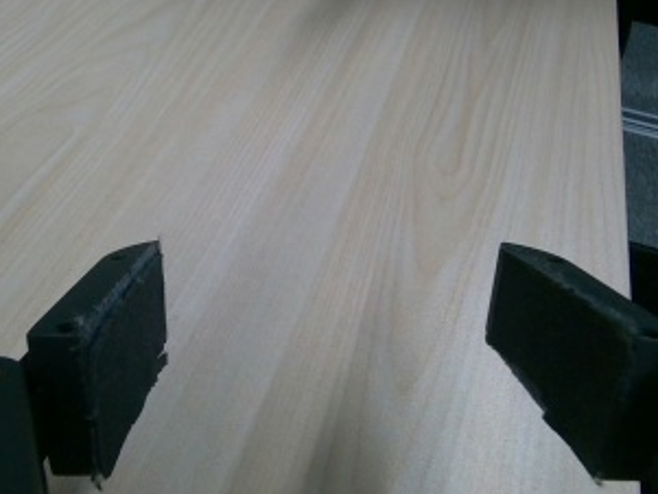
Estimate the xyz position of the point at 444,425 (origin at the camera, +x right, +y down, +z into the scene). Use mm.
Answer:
(34, 53, 145)

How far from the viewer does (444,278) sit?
17.4 centimetres

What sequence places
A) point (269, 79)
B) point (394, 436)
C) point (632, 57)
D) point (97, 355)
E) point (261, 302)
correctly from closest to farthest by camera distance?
point (97, 355), point (394, 436), point (261, 302), point (269, 79), point (632, 57)

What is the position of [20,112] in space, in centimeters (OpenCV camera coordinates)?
(-14.2, -6.2, 20.5)

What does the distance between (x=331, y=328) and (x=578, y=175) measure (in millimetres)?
129

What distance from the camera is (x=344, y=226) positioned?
0.184 metres

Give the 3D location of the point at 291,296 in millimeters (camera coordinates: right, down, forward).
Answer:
(-13, 17, 165)

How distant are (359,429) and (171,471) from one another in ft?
0.181

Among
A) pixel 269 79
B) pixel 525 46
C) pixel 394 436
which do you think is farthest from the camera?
pixel 525 46

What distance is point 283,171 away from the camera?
19.7 centimetres

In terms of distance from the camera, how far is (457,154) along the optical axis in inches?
8.30

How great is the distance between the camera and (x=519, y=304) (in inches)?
3.68

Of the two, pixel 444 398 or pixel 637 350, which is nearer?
pixel 637 350

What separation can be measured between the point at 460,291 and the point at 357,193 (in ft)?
0.181

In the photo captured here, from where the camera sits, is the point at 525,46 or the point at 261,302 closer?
the point at 261,302

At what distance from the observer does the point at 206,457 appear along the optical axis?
0.435 feet

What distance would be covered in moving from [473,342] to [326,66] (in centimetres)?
15.3

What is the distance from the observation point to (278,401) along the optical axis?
144 millimetres

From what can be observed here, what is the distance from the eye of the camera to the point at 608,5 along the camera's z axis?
29.3 cm

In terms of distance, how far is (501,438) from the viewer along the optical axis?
5.68 inches

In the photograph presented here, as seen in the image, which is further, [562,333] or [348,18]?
[348,18]

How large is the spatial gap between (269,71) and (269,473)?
0.600ft

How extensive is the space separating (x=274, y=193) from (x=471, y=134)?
3.74 inches
